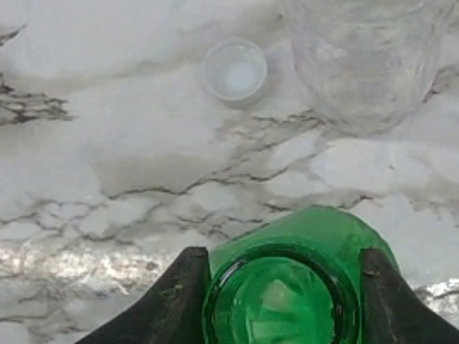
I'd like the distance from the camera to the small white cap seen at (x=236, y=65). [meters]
0.33 meters
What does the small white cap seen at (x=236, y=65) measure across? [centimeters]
3 centimeters
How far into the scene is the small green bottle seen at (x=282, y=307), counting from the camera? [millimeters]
128 millimeters
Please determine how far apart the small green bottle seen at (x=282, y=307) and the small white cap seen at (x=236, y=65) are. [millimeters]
218 millimeters
